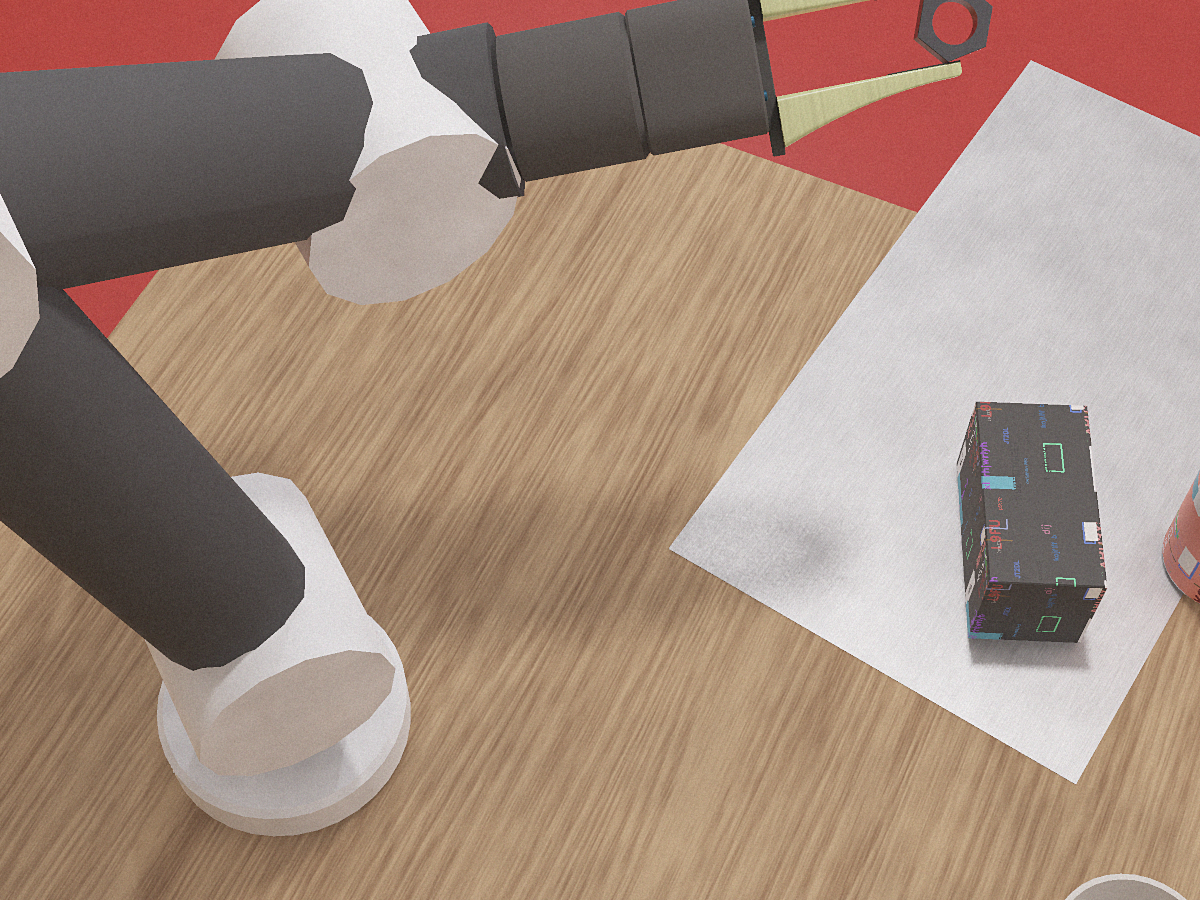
what is distance of the nut at pixel (943, 49) to the camera
85.1cm

I want to know how far the box at pixel (1030, 523) is from the camera.
106.6cm

Estimate, in the real 3D scene, the distance from the box at pixel (1030, 523) to the nut at pixel (943, 49).
32.7cm

How far off is the spot at (1077, 408) from whoever took this picture?
110.8cm

